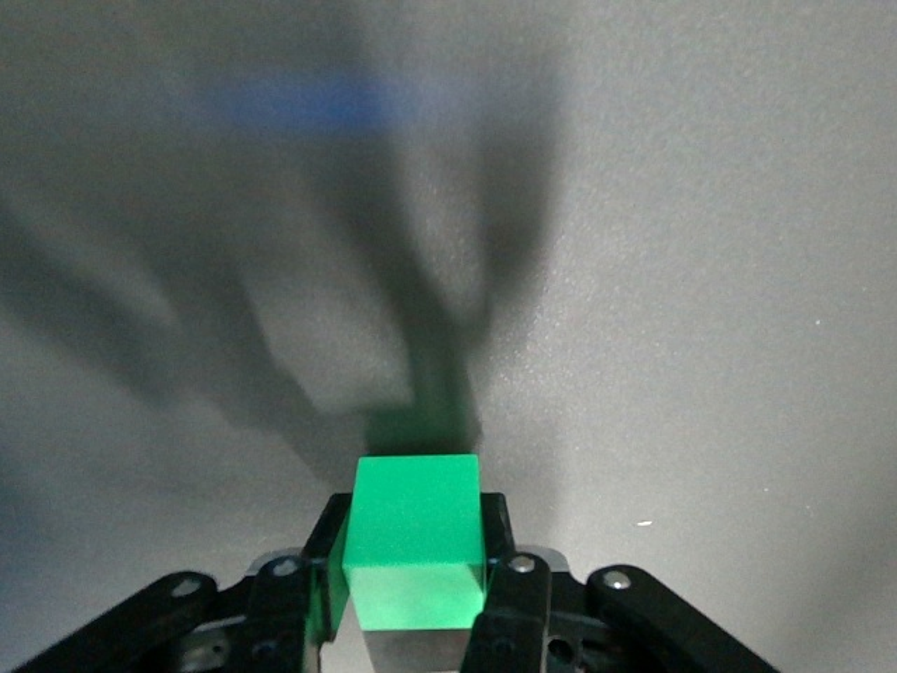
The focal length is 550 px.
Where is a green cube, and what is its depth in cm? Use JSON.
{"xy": [415, 557], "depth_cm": 12.8}
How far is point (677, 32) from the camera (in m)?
0.097
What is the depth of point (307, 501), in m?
0.170
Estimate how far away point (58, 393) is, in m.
0.136
